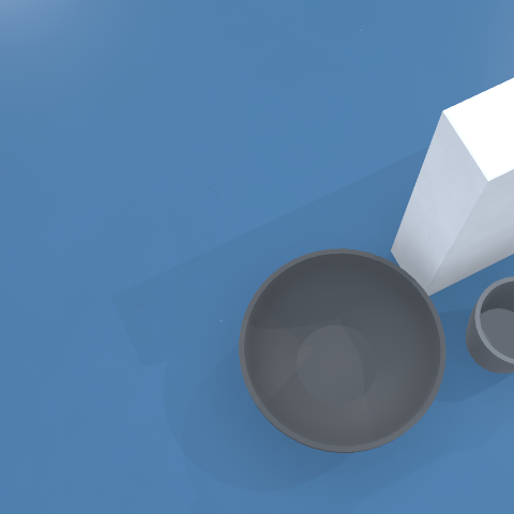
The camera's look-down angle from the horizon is 71 degrees.
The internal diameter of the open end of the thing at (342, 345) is 9.5 cm.
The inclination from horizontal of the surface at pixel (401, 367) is 42 degrees.
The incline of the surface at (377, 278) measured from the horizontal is 71 degrees.
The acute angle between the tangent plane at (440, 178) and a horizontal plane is 90 degrees.
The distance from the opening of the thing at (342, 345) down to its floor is 4.3 cm.
